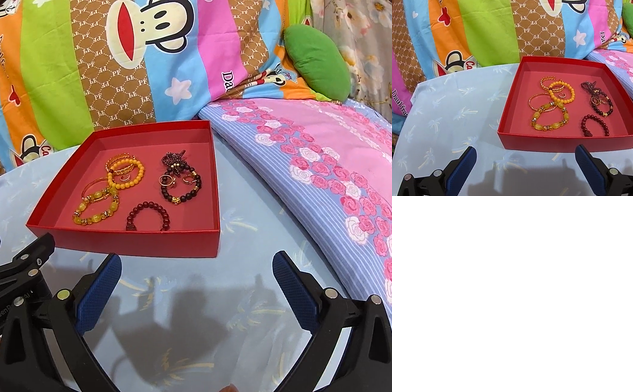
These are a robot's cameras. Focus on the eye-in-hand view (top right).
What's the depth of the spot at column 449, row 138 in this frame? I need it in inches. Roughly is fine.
9
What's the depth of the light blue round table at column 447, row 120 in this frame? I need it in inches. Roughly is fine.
10
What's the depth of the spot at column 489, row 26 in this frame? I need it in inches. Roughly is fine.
12
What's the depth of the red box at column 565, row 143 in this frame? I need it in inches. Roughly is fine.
6
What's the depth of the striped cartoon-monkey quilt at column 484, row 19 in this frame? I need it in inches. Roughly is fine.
12
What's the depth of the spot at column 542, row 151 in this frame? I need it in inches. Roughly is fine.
7
